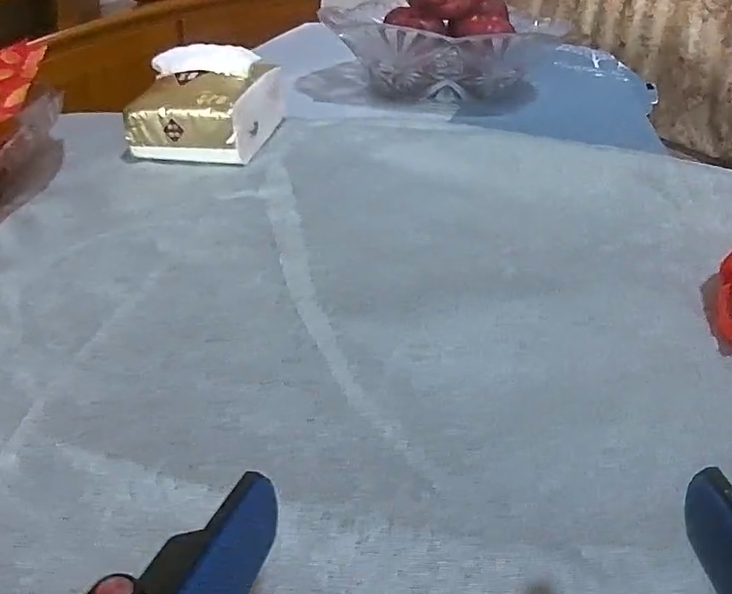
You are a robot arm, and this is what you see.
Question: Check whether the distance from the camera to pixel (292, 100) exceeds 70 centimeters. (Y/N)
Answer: N

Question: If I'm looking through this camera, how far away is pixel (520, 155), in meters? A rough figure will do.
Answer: Roughly 0.38 meters.

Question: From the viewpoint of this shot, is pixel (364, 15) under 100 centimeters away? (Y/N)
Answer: Y

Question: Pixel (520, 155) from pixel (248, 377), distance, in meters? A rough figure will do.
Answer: They're about 0.26 meters apart.

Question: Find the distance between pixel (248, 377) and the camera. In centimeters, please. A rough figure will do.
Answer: It's about 23 centimeters away.

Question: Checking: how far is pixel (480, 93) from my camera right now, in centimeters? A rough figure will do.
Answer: I'd estimate 51 centimeters.

